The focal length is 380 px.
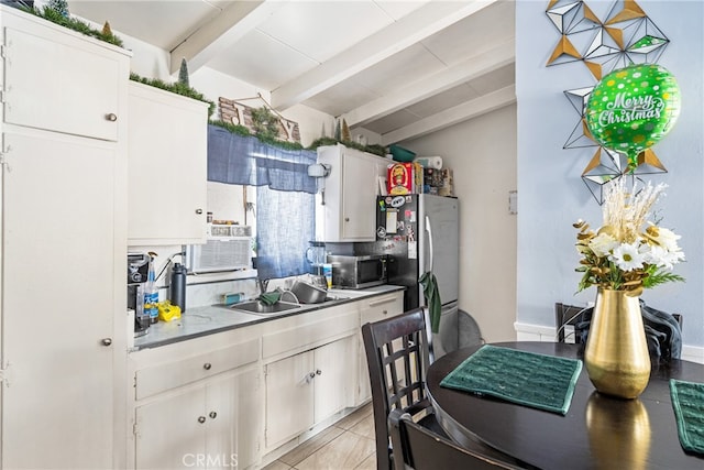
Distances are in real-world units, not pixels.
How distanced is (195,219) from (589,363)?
1965 mm

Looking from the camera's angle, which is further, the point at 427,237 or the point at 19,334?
the point at 427,237

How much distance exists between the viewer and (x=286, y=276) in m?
3.07

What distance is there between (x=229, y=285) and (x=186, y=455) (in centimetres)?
111

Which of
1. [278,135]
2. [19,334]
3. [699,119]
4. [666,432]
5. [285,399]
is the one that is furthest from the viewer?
[278,135]

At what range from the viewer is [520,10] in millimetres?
2082

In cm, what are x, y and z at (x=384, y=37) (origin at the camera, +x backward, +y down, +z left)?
(-256, -133, -22)

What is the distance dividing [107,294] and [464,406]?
57.6 inches

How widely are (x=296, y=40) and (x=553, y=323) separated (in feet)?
7.54

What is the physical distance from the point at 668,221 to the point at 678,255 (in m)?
0.82

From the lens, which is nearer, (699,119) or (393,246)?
(699,119)

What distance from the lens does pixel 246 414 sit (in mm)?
2061

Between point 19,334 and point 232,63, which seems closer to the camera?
point 19,334

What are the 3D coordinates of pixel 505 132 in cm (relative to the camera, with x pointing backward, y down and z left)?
(-393, -106, -159)

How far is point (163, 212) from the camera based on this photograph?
2006 mm

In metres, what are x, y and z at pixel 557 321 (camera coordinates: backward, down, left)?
(-1.87, 0.43, -1.01)

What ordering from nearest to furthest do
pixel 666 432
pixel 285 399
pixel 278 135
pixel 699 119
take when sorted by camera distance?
pixel 666 432 < pixel 699 119 < pixel 285 399 < pixel 278 135

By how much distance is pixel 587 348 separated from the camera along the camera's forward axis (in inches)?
45.6

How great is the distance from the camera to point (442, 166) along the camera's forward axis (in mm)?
4246

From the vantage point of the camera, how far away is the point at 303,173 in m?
3.19

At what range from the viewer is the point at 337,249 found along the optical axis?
3605 mm

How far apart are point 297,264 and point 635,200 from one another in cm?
243

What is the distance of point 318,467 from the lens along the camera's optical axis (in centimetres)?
221
